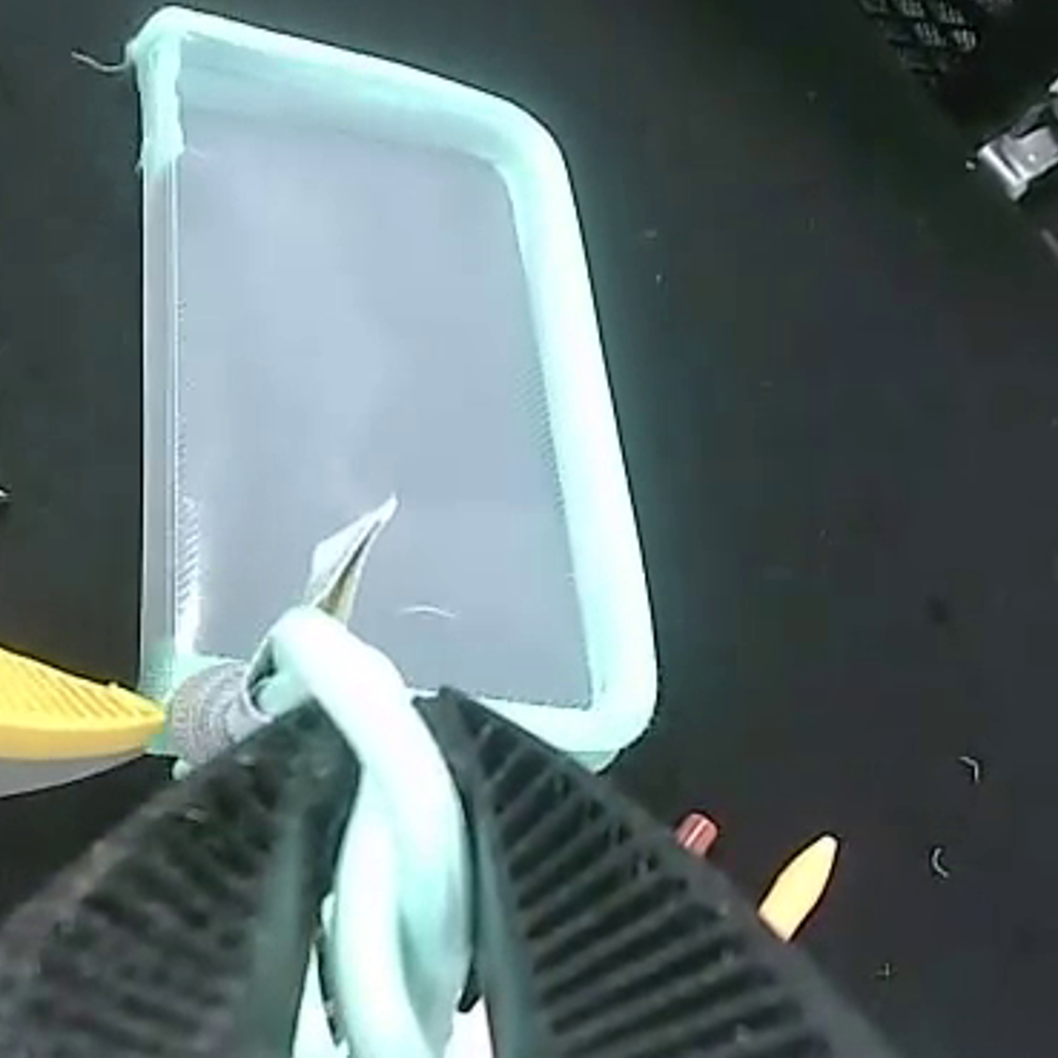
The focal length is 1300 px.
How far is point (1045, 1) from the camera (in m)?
0.58
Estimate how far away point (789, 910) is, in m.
0.34
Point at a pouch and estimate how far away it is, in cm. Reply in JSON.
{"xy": [368, 411], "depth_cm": 35.7}
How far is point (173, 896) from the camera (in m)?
0.10
